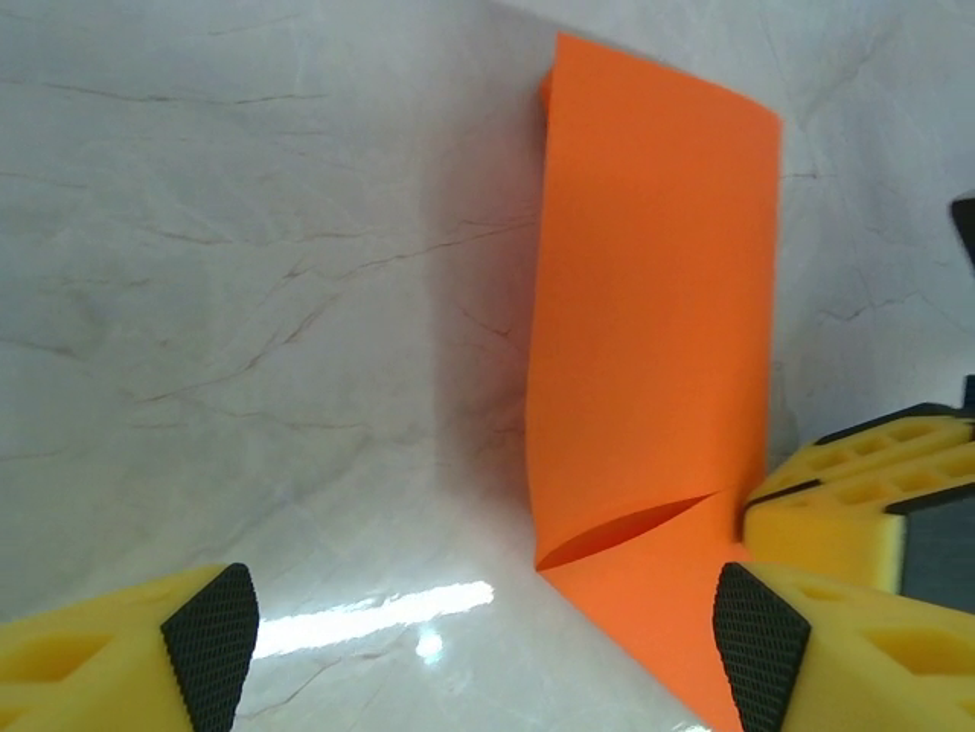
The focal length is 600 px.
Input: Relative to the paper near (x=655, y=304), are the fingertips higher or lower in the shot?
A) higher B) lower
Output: B) lower
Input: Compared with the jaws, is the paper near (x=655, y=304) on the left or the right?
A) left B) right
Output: B) right
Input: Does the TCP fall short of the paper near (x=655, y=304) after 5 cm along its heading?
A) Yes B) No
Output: A) Yes
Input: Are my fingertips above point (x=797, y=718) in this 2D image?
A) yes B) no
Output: A) yes
